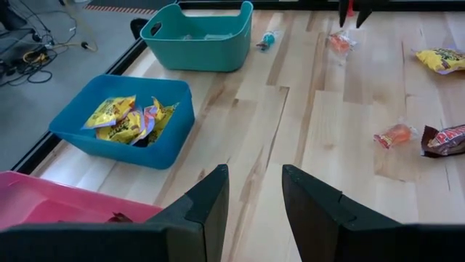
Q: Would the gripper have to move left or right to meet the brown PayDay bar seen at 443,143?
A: right
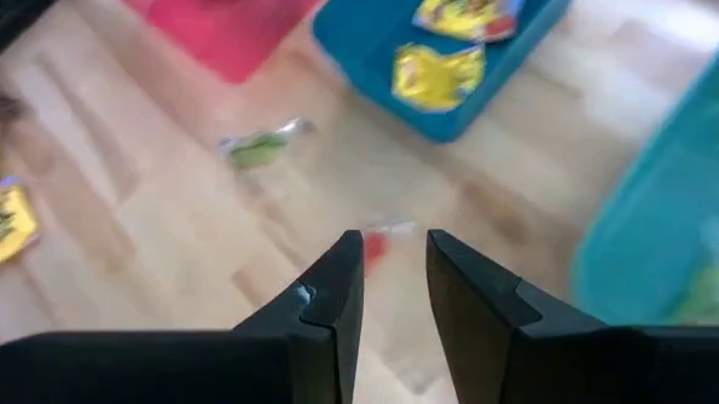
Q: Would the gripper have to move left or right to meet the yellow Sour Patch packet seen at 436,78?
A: right
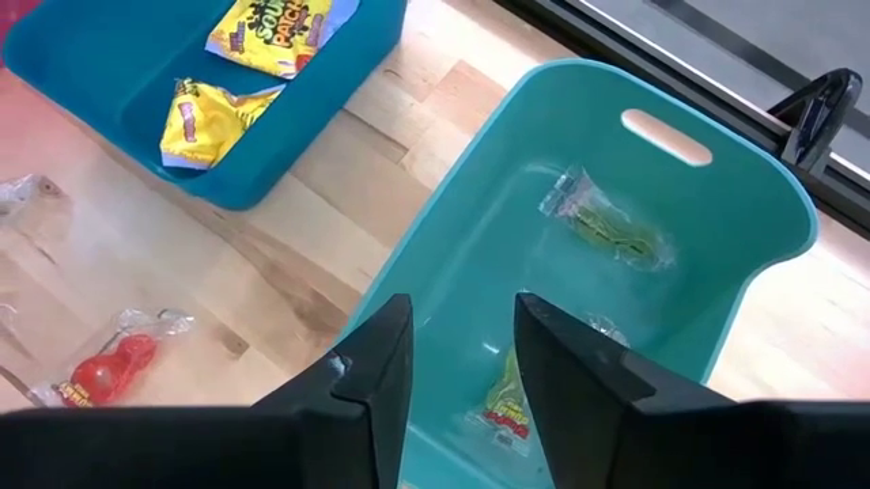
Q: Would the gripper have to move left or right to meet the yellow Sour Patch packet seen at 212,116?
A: left
